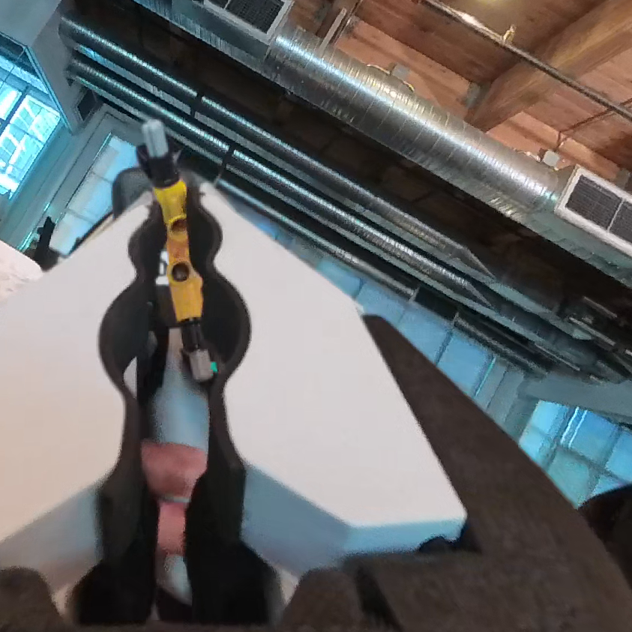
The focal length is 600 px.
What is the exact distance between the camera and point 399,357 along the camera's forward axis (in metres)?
0.09

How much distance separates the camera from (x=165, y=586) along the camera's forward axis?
22.5 cm

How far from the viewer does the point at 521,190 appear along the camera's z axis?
408.9 centimetres

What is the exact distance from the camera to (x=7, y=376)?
0.08 metres

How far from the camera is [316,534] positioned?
0.07 m

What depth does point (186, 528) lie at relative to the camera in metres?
0.21

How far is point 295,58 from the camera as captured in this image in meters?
3.72
